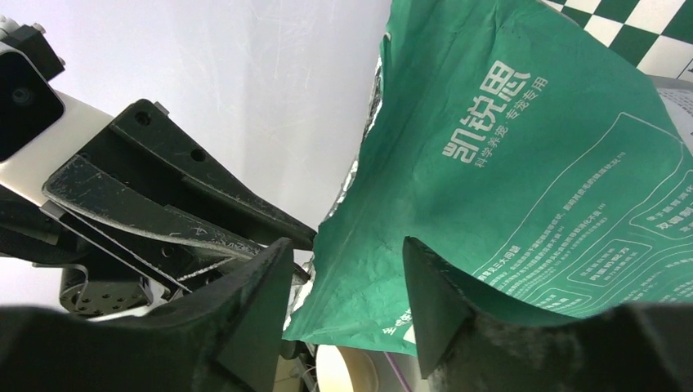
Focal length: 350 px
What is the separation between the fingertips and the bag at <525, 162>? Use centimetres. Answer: About 7.8 cm
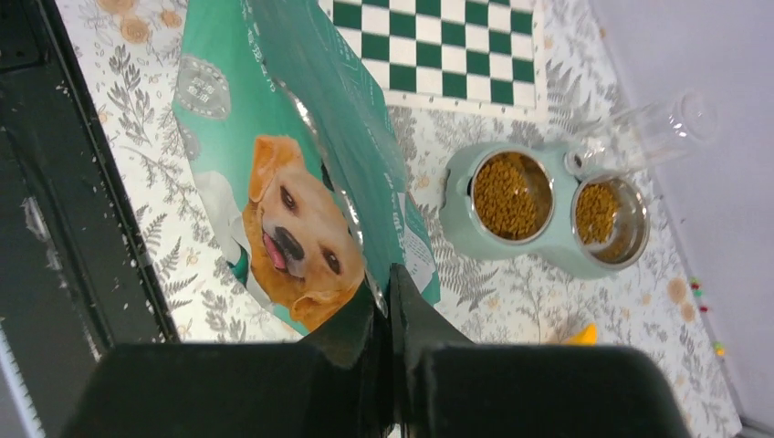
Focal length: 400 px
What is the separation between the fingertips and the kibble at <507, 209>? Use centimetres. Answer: About 39.2 cm
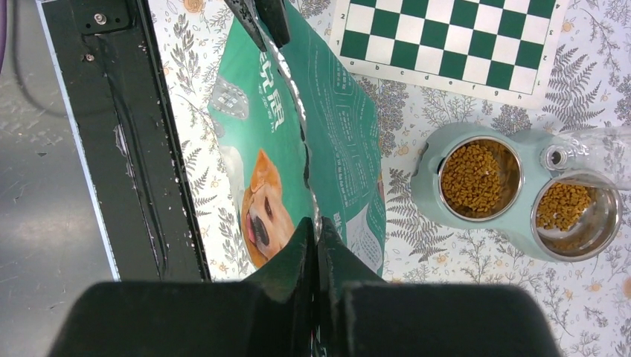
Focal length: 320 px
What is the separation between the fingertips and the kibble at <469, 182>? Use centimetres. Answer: About 38.4 cm
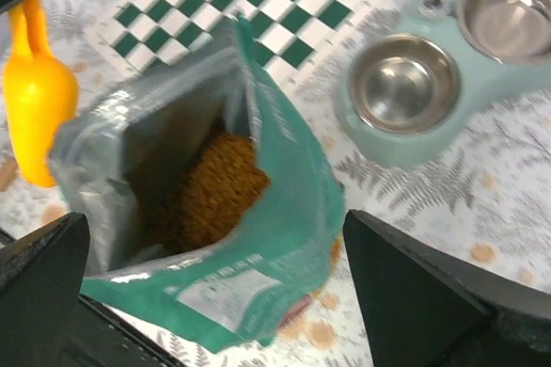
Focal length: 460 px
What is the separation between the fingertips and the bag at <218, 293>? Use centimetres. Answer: About 16.2 cm
